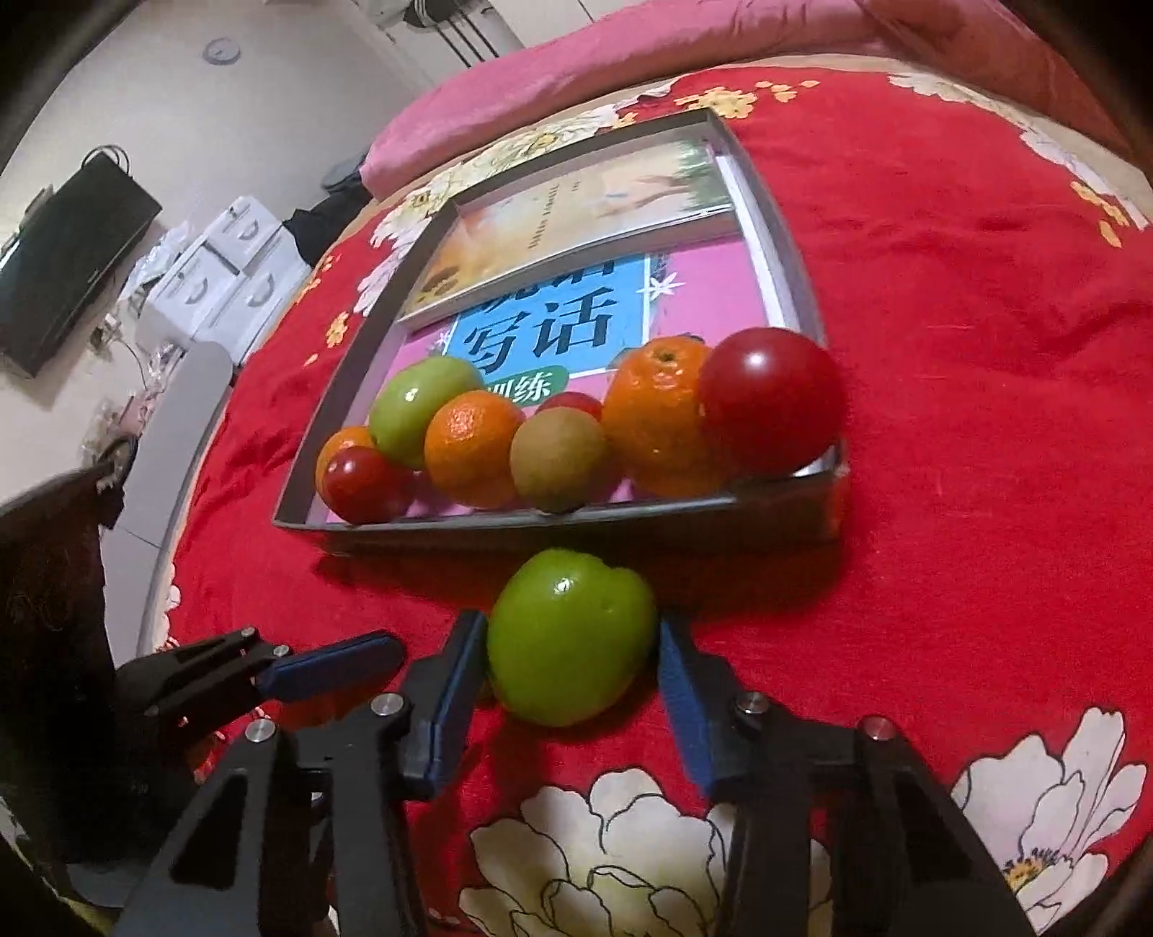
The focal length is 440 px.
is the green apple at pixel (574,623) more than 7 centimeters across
no

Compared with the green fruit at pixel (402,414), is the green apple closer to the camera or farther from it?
closer

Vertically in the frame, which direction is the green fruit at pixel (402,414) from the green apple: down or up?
up

